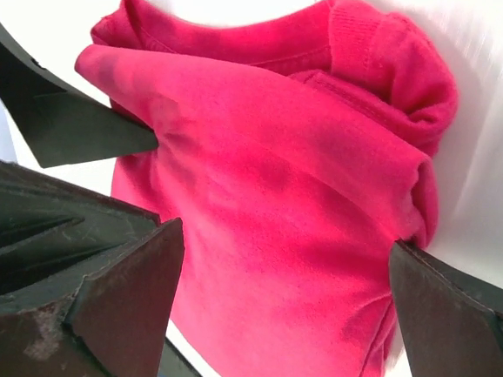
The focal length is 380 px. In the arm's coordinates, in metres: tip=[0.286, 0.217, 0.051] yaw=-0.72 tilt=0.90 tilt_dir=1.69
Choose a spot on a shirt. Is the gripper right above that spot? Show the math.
Shirt: pixel (284, 202)
Where the gripper would land: (318, 228)
Gap right in the picture ≈ -0.020 m
Gap up in the picture ≈ 0.008 m
Picture right, in the arm's axes = (cos(yaw), sin(yaw)) = (cos(-0.72), sin(-0.72)) = (0.752, -0.659)
Picture up, in the arm's axes = (-sin(yaw), cos(yaw)) = (0.659, 0.752)
Move = gap right * picture right + gap up * picture up = -0.020 * (0.752, -0.659) + 0.008 * (0.659, 0.752) = (-0.010, 0.019) m
Target = tip + move = (0.286, 0.217) + (-0.010, 0.019) = (0.276, 0.236) m
Distance to move = sqrt((-0.010)^2 + 0.019^2) = 0.021 m
Lined up (within 0.02 m)? 0.021 >= 0.02, so no
